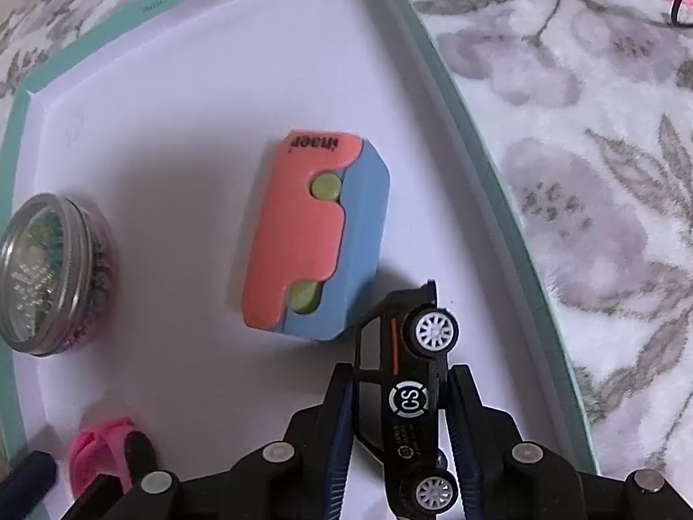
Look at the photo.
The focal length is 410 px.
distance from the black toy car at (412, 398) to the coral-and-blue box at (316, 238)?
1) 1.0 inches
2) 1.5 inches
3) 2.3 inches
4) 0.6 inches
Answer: 3
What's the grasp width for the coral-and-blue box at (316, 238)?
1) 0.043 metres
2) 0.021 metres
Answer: 1
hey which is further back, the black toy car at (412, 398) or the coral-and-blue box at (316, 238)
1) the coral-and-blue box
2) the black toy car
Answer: 1
